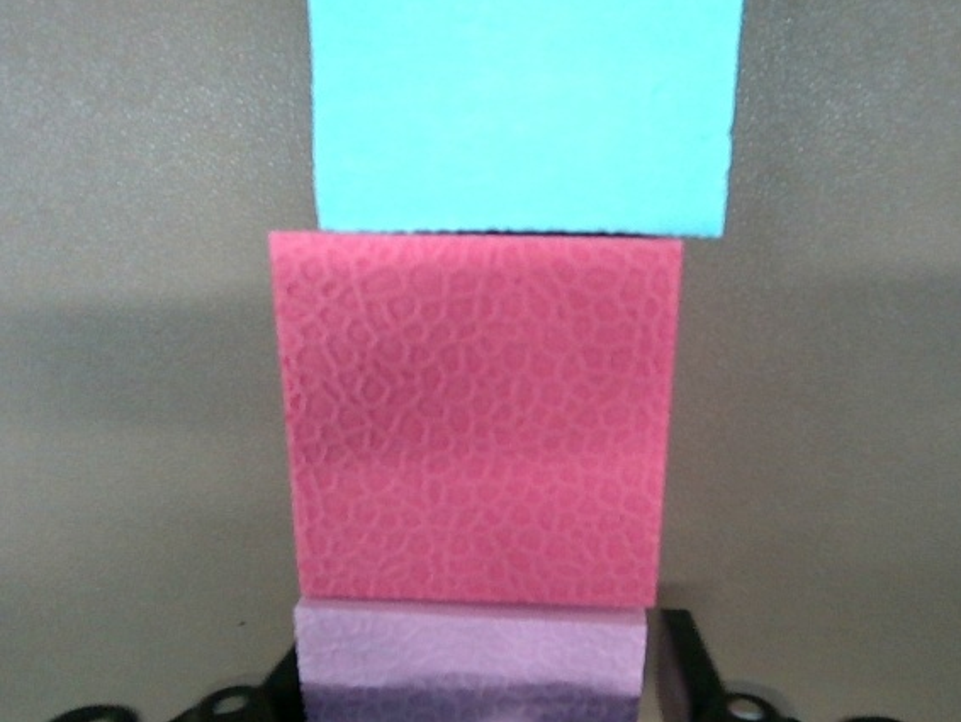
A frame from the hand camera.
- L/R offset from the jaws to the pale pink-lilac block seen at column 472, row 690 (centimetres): 0.2 to the left
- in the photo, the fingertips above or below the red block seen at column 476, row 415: below
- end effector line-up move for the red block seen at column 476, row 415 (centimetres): 0.0 to the left / 6.6 up
